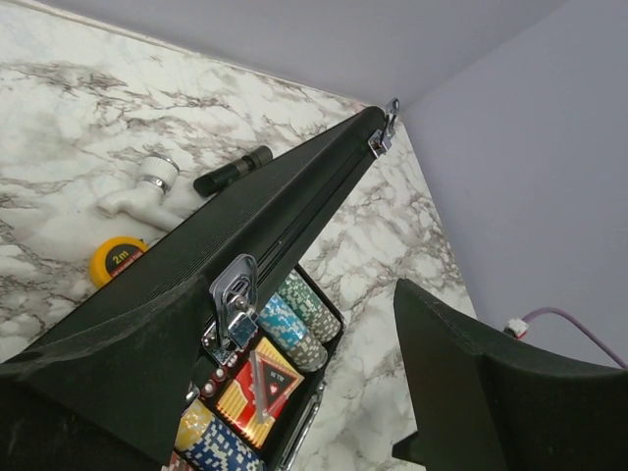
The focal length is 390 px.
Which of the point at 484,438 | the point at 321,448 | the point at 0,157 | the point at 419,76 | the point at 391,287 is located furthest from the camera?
the point at 419,76

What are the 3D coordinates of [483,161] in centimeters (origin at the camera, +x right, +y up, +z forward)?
(36.9, 17.4, 84.7)

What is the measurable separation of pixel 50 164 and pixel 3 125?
48 millimetres

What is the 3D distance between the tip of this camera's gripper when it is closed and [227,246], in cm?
4.6

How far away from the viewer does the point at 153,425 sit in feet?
0.33

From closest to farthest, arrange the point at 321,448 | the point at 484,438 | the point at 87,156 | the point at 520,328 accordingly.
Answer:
the point at 484,438, the point at 87,156, the point at 520,328, the point at 321,448

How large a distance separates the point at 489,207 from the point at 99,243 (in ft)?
2.51

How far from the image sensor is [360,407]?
0.53 meters

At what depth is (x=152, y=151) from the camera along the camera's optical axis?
440 millimetres

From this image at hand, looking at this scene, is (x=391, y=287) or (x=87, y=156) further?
(x=391, y=287)

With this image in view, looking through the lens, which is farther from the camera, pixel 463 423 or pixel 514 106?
pixel 514 106

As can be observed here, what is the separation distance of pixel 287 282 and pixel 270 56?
15.02 inches

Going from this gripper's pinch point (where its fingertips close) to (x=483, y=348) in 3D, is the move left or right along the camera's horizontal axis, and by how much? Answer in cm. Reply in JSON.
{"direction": "right", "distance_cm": 4.1}

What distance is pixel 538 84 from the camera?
76.4cm

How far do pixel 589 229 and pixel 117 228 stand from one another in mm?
798

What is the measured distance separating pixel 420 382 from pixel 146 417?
75 millimetres

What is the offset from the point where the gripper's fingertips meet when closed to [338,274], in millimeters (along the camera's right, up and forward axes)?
(39, -33, 439)

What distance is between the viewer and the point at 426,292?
4.96 inches

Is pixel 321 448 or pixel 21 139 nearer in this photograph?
pixel 21 139

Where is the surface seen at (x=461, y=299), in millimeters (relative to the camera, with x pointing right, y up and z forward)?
(317, -130, 838)

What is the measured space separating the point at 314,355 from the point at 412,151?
0.64 meters

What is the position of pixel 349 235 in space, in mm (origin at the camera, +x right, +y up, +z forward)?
(55, 7, 640)

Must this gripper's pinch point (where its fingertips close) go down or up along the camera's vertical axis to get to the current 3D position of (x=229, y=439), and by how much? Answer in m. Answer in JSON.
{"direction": "down", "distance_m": 0.159}

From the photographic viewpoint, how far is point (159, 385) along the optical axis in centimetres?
10.4

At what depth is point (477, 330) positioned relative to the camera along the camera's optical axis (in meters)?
0.09

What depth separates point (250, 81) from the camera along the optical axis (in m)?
0.60

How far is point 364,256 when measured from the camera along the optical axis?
649mm
